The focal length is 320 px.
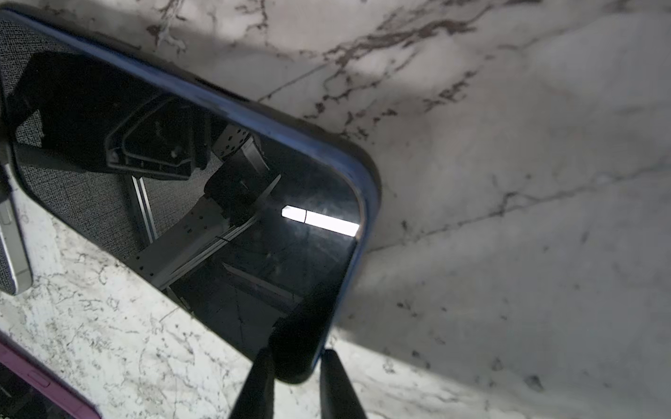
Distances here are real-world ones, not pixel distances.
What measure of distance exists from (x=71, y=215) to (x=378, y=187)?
4.75 inches

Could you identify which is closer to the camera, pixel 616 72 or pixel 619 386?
pixel 616 72

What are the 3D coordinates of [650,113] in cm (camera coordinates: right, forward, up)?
(6.1, 6.9, 1.8)

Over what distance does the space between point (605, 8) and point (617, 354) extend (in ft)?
0.238

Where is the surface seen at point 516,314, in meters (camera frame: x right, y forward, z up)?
(0.046, 0.090, -0.025)

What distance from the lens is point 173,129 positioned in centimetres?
8.7

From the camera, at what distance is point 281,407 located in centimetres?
12.9

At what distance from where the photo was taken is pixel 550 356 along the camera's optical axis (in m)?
0.091

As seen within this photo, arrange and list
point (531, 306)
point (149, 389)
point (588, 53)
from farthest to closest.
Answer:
point (149, 389) → point (531, 306) → point (588, 53)

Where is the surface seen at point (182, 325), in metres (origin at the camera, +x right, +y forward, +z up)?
(-0.066, 0.132, -0.046)

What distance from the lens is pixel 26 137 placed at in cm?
10.7

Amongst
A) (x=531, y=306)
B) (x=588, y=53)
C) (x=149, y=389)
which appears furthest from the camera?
(x=149, y=389)

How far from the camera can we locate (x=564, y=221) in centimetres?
7.9

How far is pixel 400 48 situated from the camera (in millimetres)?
76

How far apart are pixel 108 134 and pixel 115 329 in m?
0.102

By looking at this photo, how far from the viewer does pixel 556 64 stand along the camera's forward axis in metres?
0.070

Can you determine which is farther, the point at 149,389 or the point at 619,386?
the point at 149,389

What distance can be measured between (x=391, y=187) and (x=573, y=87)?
42 mm

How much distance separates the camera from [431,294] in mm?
95

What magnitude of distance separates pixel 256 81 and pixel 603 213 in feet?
0.292

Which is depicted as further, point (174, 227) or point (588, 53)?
point (174, 227)

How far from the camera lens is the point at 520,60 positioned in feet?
0.233

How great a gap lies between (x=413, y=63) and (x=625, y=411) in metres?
0.095
